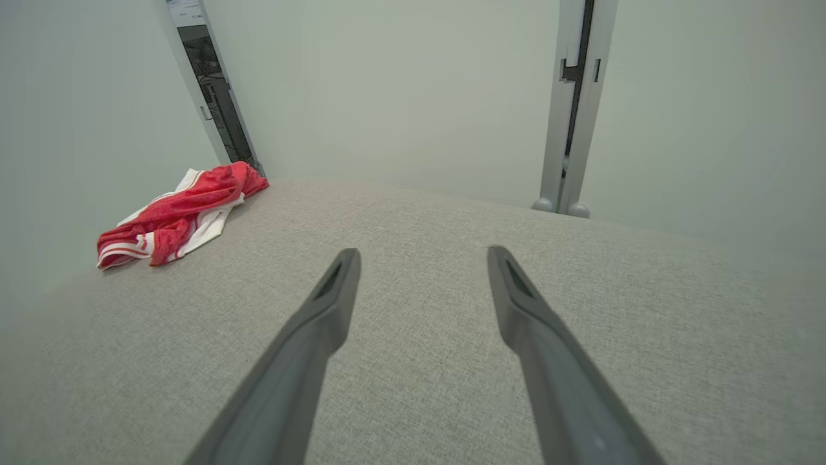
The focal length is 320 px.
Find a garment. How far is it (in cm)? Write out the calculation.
Location: (182, 220)
Edges: (119, 265), (251, 167)
Span in pixels = √((251 − 119)² + (265 − 167)²) = 164 px
Physical span ≈ 21.2 cm
Depth = focal length × physical span ÷ span in pixels = 320 × 21.2 ÷ 164 = 41.4 cm
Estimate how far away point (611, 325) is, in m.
0.221
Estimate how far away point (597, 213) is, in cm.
63.3
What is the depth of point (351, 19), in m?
0.693
